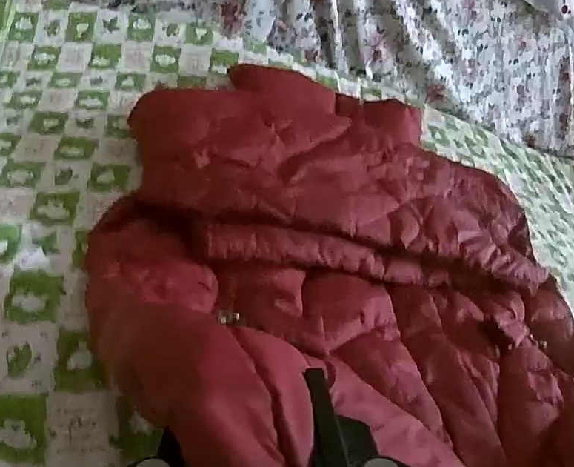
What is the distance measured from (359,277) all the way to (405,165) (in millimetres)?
131

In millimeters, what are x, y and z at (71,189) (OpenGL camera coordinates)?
(-186, 40, -364)

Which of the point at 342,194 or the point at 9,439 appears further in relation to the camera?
the point at 342,194

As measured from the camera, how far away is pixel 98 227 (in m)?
0.32

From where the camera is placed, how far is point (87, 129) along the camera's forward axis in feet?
1.44

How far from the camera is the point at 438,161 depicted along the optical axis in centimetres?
45.6

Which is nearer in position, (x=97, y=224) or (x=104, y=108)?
(x=97, y=224)

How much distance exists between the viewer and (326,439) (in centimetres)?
8.3

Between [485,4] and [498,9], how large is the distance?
0.04 meters

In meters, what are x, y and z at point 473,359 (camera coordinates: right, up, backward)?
(0.153, -0.100, -0.340)

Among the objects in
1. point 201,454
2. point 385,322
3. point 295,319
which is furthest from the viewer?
point 385,322

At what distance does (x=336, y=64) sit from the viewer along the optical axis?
0.68 metres

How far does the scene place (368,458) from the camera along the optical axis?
8.2 cm

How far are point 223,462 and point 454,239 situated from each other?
352 mm

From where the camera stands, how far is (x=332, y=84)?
2.180 feet

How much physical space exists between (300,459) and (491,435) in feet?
0.90

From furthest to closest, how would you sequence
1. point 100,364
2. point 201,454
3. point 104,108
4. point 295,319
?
point 104,108, point 295,319, point 100,364, point 201,454

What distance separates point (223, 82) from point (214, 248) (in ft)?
1.16

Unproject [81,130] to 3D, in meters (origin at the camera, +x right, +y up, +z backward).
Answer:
(-0.213, 0.111, -0.435)

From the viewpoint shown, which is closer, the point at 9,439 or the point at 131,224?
the point at 9,439

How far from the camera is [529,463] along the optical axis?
267 millimetres

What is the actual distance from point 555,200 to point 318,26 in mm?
530

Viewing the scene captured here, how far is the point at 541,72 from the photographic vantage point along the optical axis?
0.80 m
